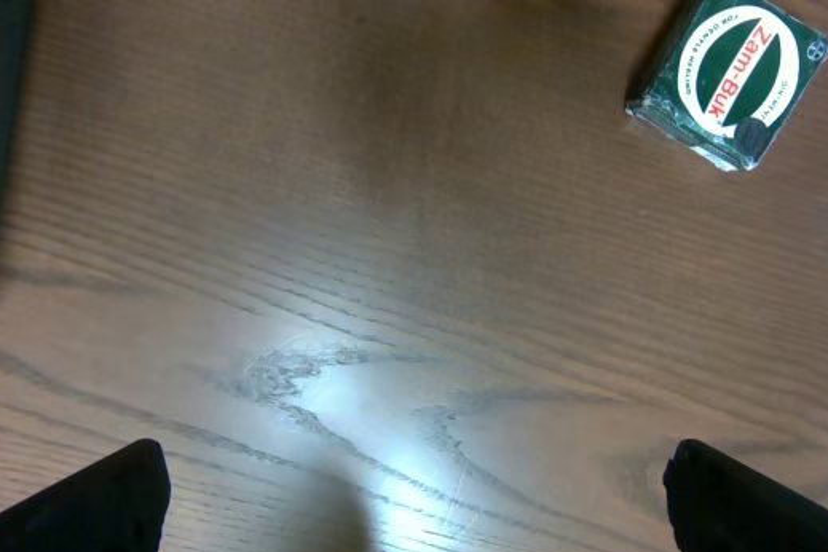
The alignment correction needed for the green Zam-Buk box at (725, 80) in the gripper's frame is 14 cm right and 6 cm up.
Seen from the camera, the green Zam-Buk box at (725, 80) lies at a depth of 22 cm.
